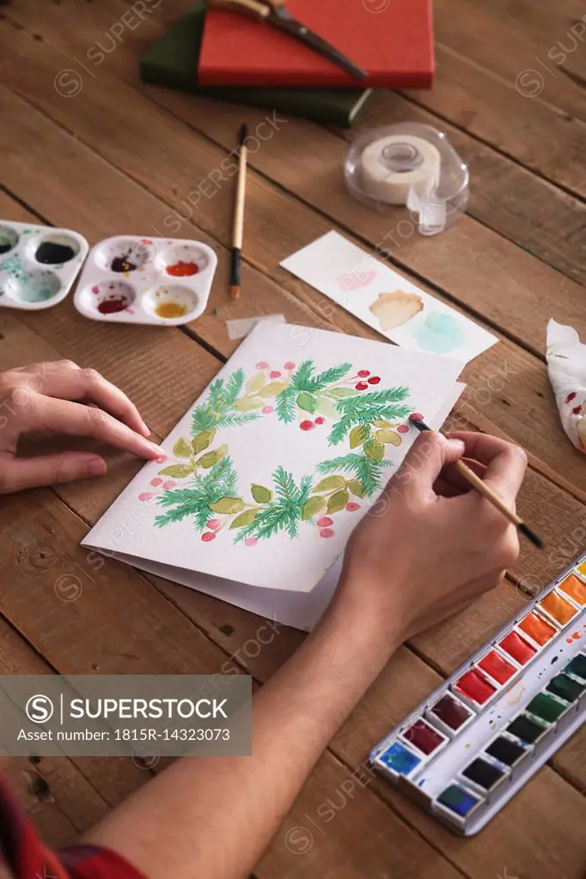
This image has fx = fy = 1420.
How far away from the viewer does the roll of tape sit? The estimated depth of the roll of tape from the camera is 94.2 cm.
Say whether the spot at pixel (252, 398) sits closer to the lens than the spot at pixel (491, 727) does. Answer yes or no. No
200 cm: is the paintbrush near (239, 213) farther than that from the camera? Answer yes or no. No
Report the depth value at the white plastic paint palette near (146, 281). Measured from the camera, the white plastic paint palette near (146, 281) is 90.8 cm away.
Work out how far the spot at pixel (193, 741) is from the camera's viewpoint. From the viewpoint of this photo, the spot at pixel (193, 741) is 71.9 cm away.
